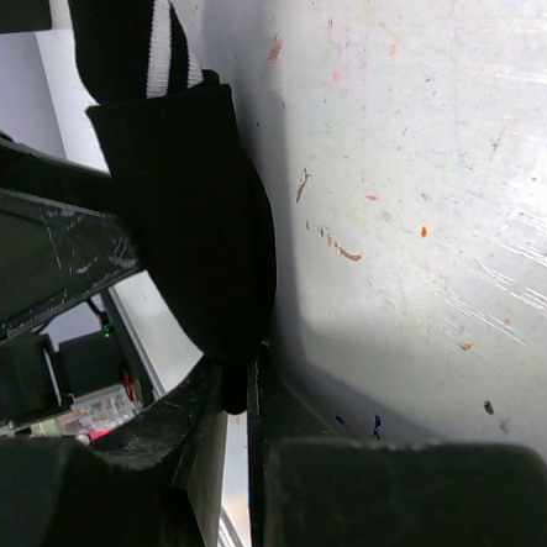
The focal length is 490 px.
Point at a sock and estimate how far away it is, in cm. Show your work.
Pixel: (136, 56)
Edge pixels: (77, 54), (186, 40)
Apparent size = sqrt((186 - 77)**2 + (54 - 40)**2) = 110 px
Real size ~ 2.3 cm
Distance = focal length * real size / apparent size = 490 * 2.3 / 110 = 10.2 cm
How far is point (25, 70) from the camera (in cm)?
61.3
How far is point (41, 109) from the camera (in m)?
0.641
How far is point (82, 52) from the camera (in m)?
0.100
